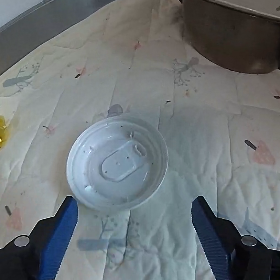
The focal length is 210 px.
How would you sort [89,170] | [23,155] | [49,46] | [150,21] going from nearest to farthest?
[89,170]
[23,155]
[49,46]
[150,21]

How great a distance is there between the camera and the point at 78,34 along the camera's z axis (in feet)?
0.966

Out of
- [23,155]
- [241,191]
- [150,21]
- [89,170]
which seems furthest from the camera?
[150,21]

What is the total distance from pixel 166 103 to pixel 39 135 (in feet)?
0.532

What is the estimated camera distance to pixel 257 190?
0.170 m

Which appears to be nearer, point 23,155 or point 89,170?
point 89,170

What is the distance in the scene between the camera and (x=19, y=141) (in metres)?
0.249

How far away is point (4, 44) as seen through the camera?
234mm

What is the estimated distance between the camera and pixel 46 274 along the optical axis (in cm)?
6.1

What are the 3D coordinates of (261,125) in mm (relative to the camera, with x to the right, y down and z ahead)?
(133, -17, 205)

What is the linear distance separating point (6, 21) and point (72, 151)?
230 millimetres

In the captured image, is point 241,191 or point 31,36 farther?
point 31,36

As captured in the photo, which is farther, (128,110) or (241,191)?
(128,110)

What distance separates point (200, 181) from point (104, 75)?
0.196 metres

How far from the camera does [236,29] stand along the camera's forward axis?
19.9 cm

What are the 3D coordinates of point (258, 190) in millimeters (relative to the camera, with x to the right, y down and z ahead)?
(109, 46, 169)

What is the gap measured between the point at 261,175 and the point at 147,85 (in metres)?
0.172

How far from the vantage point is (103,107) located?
0.256 m

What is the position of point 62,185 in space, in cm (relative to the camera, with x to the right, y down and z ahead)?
(-8.0, 4.7, 20.6)

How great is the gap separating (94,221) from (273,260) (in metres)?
0.155

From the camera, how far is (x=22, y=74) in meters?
0.273

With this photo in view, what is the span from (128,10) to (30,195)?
0.318 metres

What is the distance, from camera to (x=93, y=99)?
266 mm
